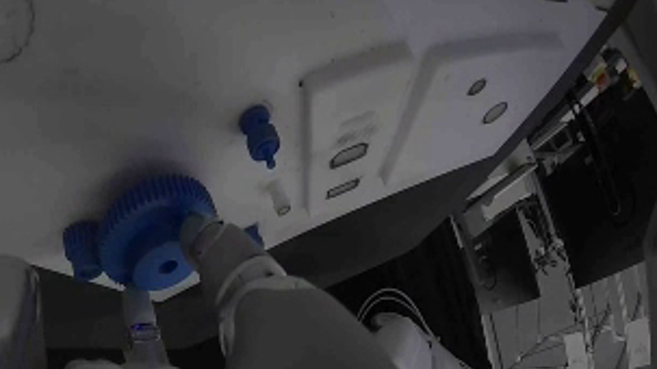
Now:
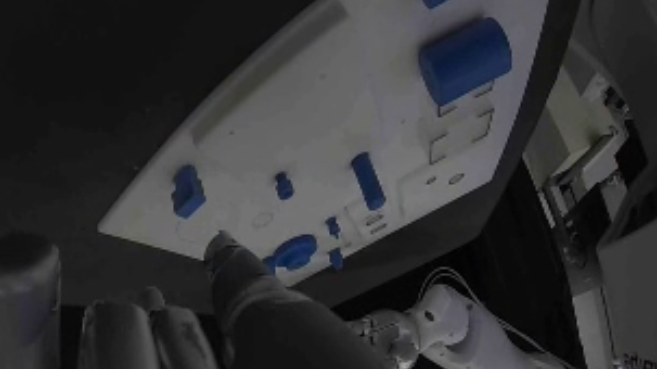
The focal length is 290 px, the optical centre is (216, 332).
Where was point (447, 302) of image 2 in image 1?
[415, 335]
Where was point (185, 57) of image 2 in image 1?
out of view
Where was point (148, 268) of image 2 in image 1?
out of view
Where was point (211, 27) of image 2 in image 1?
out of view
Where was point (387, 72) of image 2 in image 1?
out of view
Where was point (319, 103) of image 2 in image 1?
out of view
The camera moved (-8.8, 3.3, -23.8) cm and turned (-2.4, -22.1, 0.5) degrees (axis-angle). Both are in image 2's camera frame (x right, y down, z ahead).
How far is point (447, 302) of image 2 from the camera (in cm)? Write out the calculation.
In image 1: (415, 335)
Lens distortion: too large to triangulate
Depth ≈ 42.3 cm
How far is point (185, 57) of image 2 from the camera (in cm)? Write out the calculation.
In image 1: out of view, so can't triangulate
Depth ≈ 13.2 cm
